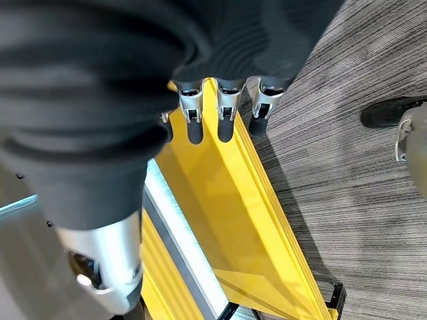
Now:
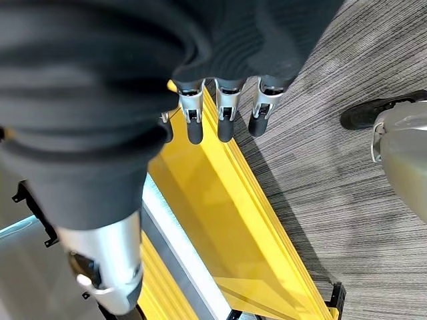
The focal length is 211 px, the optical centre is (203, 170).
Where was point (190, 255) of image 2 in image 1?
[190, 244]
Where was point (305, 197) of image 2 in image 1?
[314, 195]
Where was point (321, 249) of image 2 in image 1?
[326, 249]
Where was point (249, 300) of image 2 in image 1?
[248, 294]
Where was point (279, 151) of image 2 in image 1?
[292, 146]
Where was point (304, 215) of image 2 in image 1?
[311, 214]
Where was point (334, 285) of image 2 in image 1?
[335, 286]
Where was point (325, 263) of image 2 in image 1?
[328, 263]
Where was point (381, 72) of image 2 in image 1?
[410, 68]
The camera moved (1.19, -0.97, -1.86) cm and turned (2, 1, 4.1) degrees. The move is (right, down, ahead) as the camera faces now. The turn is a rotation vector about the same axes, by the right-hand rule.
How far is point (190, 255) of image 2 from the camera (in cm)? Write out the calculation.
Match in image 1: (190, 244)
Lens distortion: small
Corrected for the turn = (190, 244) rotated by (-2, -1, -4.1) degrees = (192, 253)
Shift in x = 192 − 190 = 2 px, too small to triangulate
Estimated depth ≈ 103.8 cm
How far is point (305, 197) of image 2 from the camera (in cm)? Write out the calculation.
Match in image 1: (314, 195)
Lens distortion: small
Corrected for the turn = (314, 195) rotated by (-2, -1, -4.1) degrees = (312, 194)
Shift in x = 312 − 305 = 7 px, too small to triangulate
Estimated depth ≈ 70.1 cm
